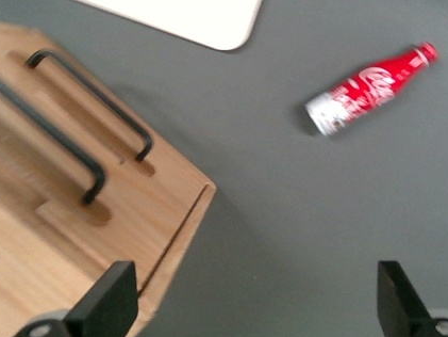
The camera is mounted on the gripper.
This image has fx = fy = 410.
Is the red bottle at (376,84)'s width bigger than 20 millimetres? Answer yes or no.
Yes
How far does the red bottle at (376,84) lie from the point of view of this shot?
546 millimetres
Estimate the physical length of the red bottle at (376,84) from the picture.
189 millimetres
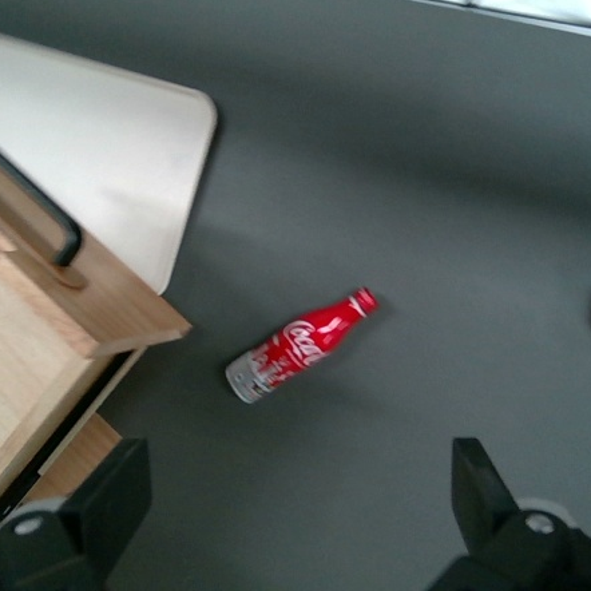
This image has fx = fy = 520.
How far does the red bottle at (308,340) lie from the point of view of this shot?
568 millimetres
